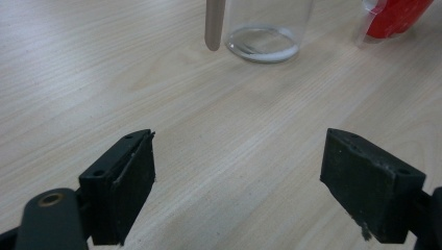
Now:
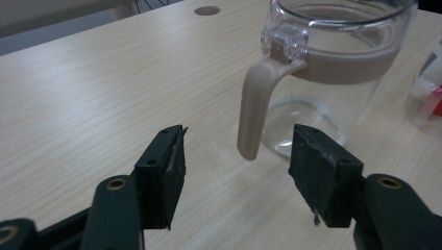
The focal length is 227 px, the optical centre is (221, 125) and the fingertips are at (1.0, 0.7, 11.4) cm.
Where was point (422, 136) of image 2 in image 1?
[360, 53]
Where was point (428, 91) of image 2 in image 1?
[367, 11]
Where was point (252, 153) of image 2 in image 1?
[216, 42]
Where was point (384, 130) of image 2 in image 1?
[331, 47]
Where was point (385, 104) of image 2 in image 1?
[336, 30]
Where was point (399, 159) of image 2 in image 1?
[337, 66]
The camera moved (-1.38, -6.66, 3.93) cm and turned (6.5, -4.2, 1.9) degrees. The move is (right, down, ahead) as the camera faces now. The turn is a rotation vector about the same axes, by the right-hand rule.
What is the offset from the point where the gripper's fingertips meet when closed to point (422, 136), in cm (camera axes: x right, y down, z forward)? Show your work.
Same point in image 1: (360, 53)
Lens distortion: small
With the camera's turn undone = (360, 53) rotated by (-6.5, 4.2, -1.9) degrees = (377, 73)
Parallax in y = 73 − 136 = -63 px
Pixels from centre = 73 − 125 = -52 px
Depth = (focal length × move down − pixels from centre × move ahead) ÷ parallax = (227 × (-6.66) − (-52) × 3.93) ÷ (-63) = (-1511.82 − (-204.36)) ÷ (-63) = -1307.46 ÷ (-63) = 20.8 cm
Right of the camera ≈ 18.7 cm
Down from the camera ≈ 1.1 cm
From the fingertips = (right, down, depth) − fingertips = (18.7, 1.1, 20.8) − (1.0, 0.7, 11.4) = (17.7, 0.4, 9.4) cm
Between the fingers? no
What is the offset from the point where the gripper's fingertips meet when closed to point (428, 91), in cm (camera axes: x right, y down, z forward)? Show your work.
Same point in image 1: (367, 11)
Lens distortion: small
With the camera's turn undone = (367, 11) rotated by (-6.5, 4.2, -1.9) degrees = (380, 32)
Parallax in y = 32 − 91 = -59 px
Pixels from centre = 32 − 125 = -93 px
Depth = (focal length × move down − pixels from centre × move ahead) ÷ parallax = (227 × (-6.66) − (-93) × 3.93) ÷ (-59) = (-1511.82 − (-365.49)) ÷ (-59) = -1146.33 ÷ (-59) = 19.4 cm
Right of the camera ≈ 18.0 cm
Down from the camera ≈ -2.9 cm
From the fingertips = (right, down, depth) − fingertips = (18.0, -2.9, 19.4) − (1.0, 0.7, 11.4) = (17.0, -3.6, 8.0) cm
Between the fingers? no
